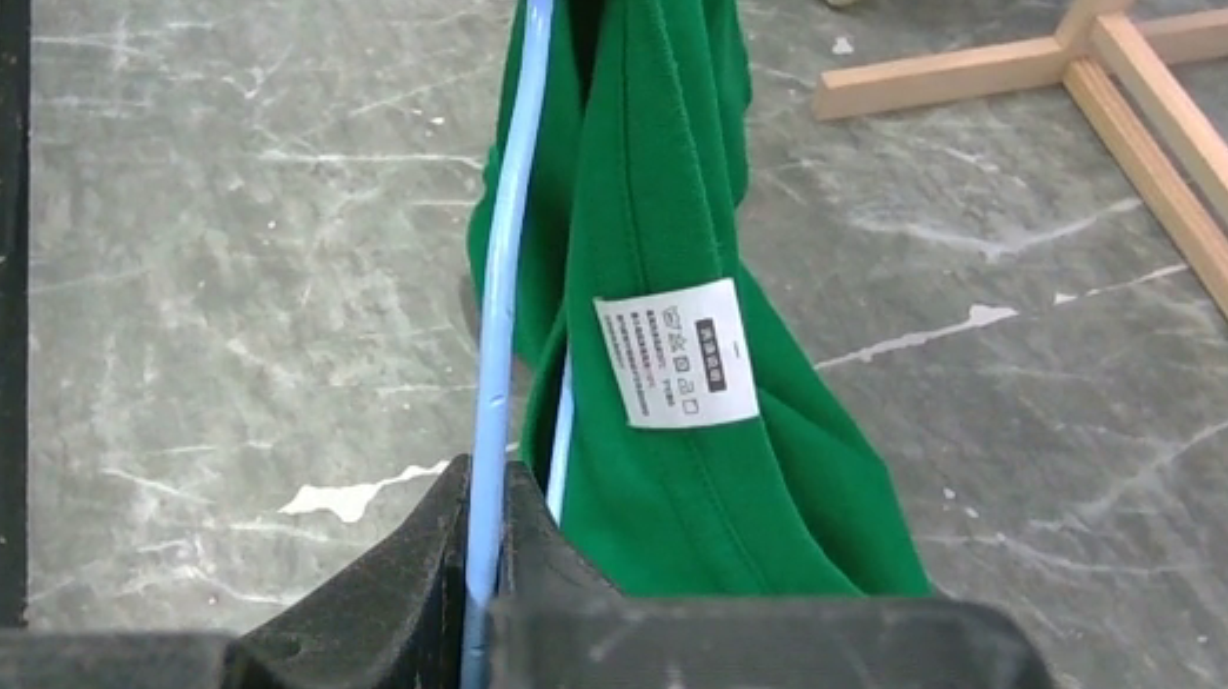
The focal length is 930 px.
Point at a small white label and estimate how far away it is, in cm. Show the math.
Position in the image: (678, 349)
Edges: (615, 371), (747, 346)
Size in the image = √((747 − 615)² + (371 − 346)²) = 134 px
Physical size ≈ 2.9 cm
Depth = focal length × physical size ÷ size in the image = 930 × 2.9 ÷ 134 = 20.1 cm
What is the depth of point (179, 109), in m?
0.494
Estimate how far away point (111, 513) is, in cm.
37.5
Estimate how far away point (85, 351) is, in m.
0.416
